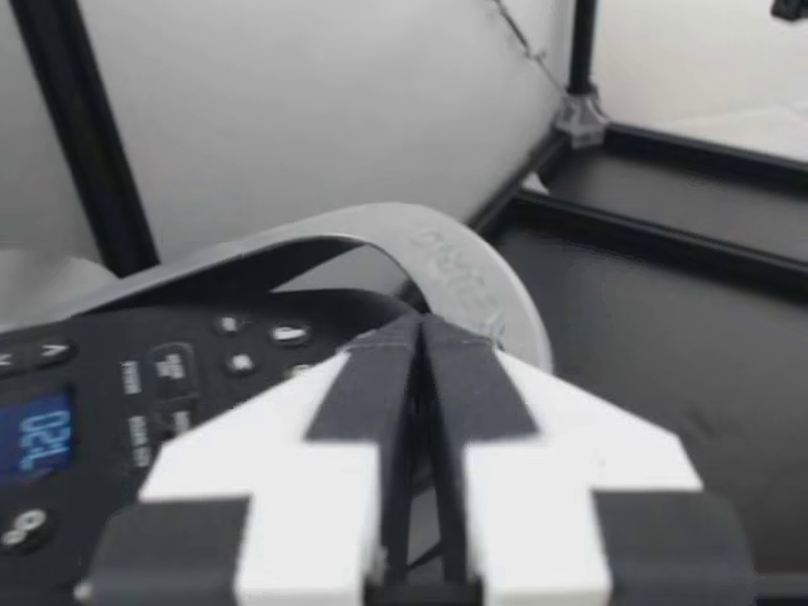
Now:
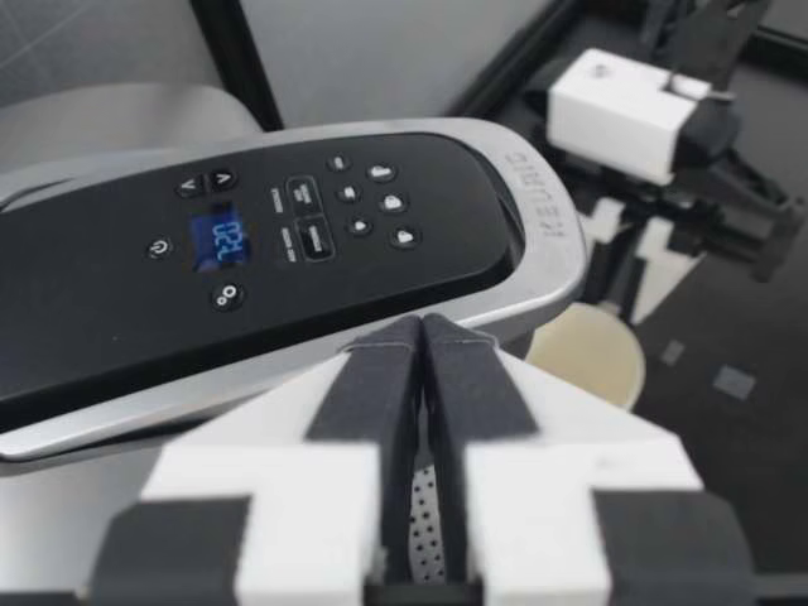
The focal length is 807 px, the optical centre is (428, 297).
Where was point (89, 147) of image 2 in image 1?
out of view
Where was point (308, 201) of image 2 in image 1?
[178, 376]
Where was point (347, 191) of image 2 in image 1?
[239, 360]
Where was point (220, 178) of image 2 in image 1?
[49, 350]
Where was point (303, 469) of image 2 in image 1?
on the gripper
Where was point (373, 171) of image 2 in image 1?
[277, 332]
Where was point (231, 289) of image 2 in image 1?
[34, 516]
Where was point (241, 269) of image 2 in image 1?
[58, 480]
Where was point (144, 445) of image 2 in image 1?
out of view
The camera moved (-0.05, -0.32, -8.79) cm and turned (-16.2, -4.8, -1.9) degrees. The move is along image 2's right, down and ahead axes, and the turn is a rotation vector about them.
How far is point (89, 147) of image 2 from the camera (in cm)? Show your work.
In image 1: out of view, so can't triangulate
Depth ≈ 31.0 cm
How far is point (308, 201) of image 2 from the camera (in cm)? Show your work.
In image 1: (178, 376)
Lens distortion: small
Corrected for the turn = (178, 376) rotated by (16.2, 4.8, 1.9) degrees = (249, 139)
Disparity in y = 139 - 201 = -62 px
Pixels from centre = 139 - 297 = -158 px
Depth = (focal length · move down - pixels from centre · move ahead) / disparity = (807 · (-0.32) - (-158) · (-8.79)) / (-62) = (-258.24 - 1388.82) / (-62) = -1647.06 / (-62) = 26.6 cm
